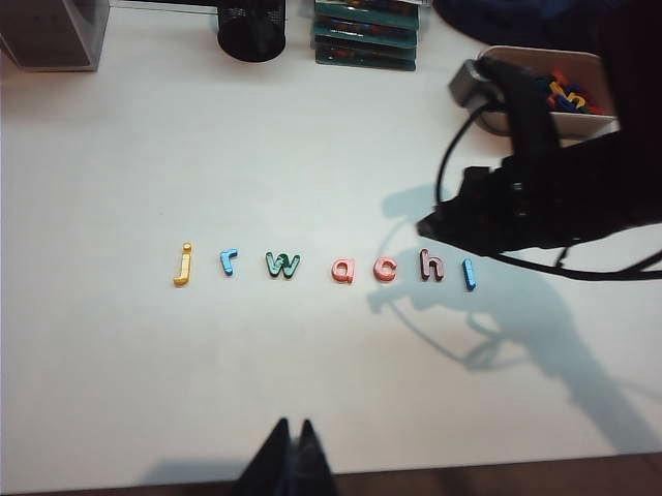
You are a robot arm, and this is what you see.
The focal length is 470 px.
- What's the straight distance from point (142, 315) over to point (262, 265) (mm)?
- 112 mm.
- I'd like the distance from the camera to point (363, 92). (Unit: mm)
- 574 mm.
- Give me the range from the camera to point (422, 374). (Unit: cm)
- 41.1 cm.
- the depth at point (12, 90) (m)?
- 0.505 m.
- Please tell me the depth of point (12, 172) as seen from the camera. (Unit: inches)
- 18.0 in.
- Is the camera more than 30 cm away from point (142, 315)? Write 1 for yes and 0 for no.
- 1
